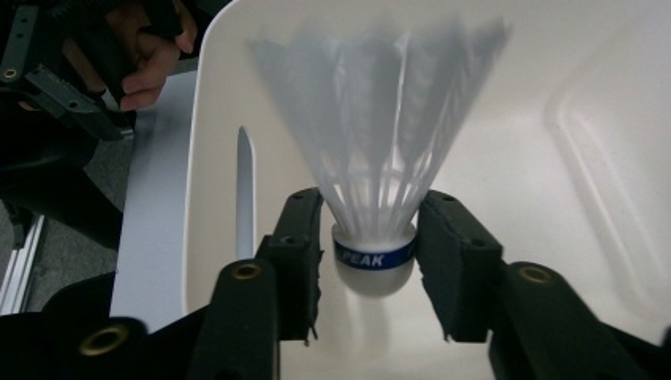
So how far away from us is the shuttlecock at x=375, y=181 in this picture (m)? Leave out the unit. 0.084
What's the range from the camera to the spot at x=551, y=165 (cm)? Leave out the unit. 25.9
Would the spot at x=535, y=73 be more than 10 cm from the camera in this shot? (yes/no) yes
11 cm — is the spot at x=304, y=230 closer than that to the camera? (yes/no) yes
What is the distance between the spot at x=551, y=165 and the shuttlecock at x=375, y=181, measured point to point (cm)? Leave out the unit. 23.4
